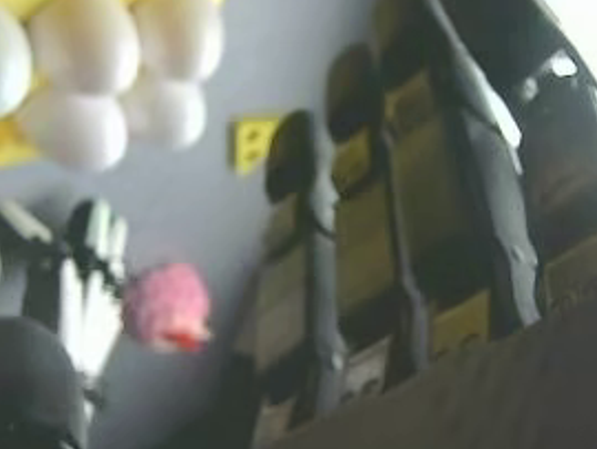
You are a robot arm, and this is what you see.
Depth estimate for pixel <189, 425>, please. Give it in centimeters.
93 cm

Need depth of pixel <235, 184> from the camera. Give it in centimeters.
55 cm

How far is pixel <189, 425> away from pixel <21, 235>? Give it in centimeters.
57 cm

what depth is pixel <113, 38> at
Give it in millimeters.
292 mm

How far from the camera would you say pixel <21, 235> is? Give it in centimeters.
42 cm

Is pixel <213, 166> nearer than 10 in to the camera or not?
no

